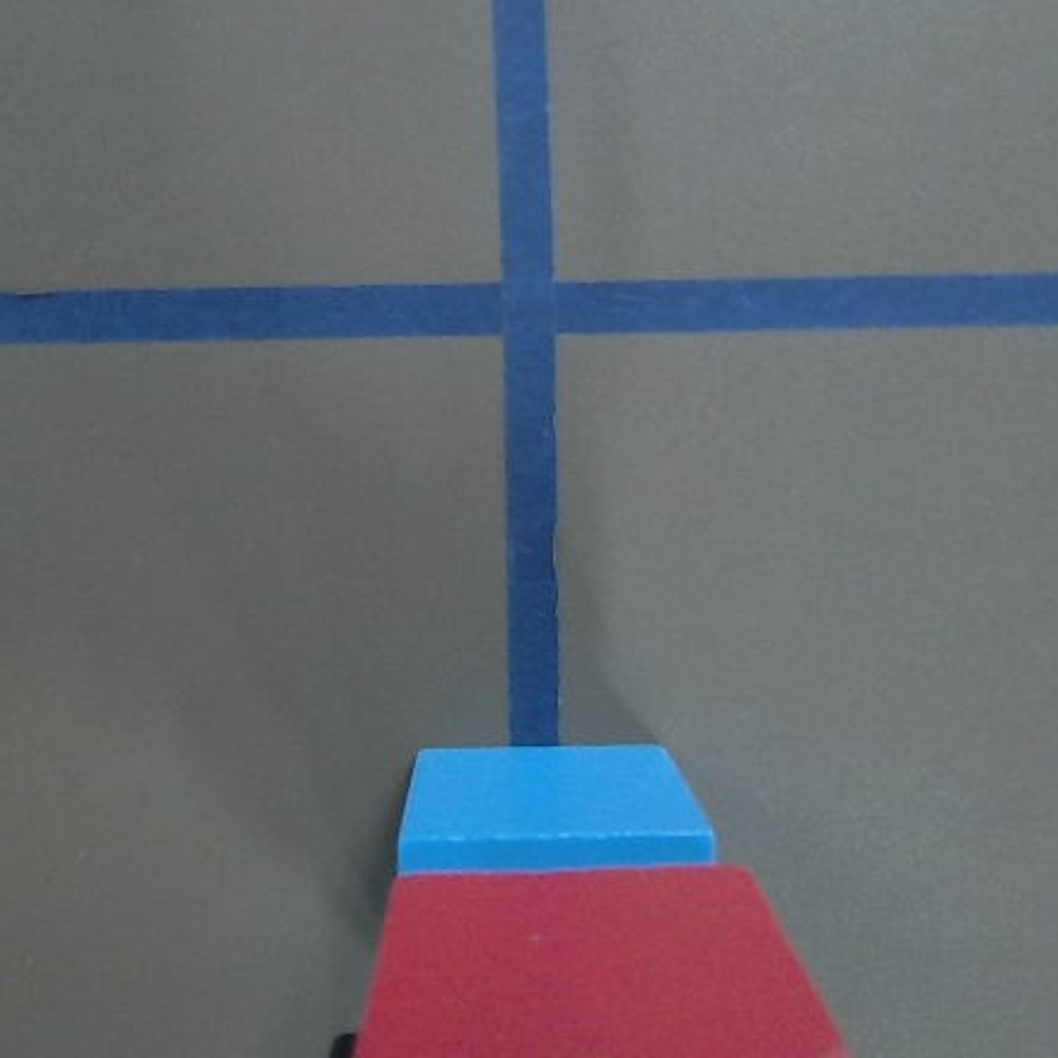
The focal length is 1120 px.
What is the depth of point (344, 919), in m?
0.22
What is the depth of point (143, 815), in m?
0.22
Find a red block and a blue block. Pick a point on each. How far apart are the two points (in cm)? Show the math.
Red block: pixel (593, 962), depth ≈ 13.6 cm
Blue block: pixel (491, 810), depth ≈ 18.5 cm
Gap across the image ≈ 1.3 cm
Depth gap = 18.5 - 13.6 = 4.9 cm
Distance = √(gap across the image² + depth gap²) = √(1.3² + 4.9²) = 5.1 cm
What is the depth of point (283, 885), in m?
0.22
